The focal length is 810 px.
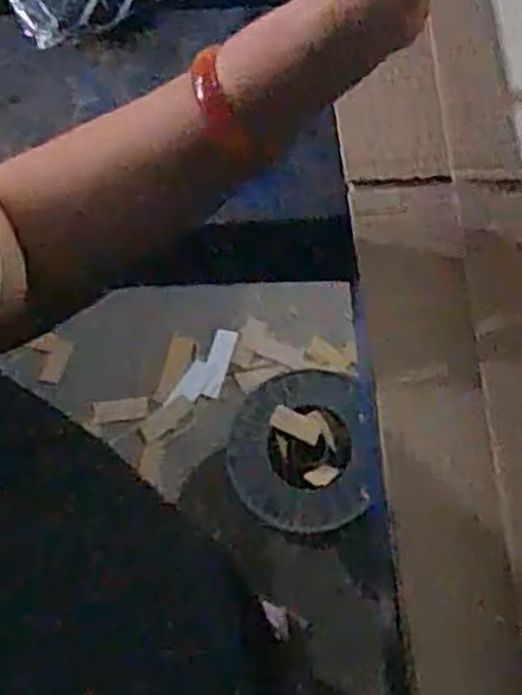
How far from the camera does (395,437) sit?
0.398 metres

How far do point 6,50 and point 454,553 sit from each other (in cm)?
40.1

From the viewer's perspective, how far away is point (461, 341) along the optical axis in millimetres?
393

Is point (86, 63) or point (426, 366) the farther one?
point (86, 63)

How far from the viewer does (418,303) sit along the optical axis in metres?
0.403

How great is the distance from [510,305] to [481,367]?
0.112 ft

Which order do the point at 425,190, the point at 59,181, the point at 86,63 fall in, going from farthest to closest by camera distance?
the point at 86,63 → the point at 425,190 → the point at 59,181

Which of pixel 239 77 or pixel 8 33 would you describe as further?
pixel 8 33

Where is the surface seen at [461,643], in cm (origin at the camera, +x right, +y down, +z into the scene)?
(9.3, 13.5, 38.6)

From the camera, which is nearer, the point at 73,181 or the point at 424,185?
the point at 73,181

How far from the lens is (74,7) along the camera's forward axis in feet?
1.604

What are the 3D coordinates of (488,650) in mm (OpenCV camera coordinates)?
(104, 137, 382)

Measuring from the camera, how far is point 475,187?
430 mm

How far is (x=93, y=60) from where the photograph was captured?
1.660 feet

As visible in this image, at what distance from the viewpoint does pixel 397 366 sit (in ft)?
1.310

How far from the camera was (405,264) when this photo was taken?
1.361 feet

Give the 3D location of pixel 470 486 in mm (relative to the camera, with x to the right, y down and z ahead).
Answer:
(100, 66, 389)

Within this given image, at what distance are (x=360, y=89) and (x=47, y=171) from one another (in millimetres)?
162

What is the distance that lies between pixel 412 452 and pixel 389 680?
102mm

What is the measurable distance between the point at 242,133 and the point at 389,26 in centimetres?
9.0

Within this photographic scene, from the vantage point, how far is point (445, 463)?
0.393 m

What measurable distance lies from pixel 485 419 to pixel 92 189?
0.721 feet

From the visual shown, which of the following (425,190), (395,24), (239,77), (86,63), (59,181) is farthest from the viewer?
(86,63)
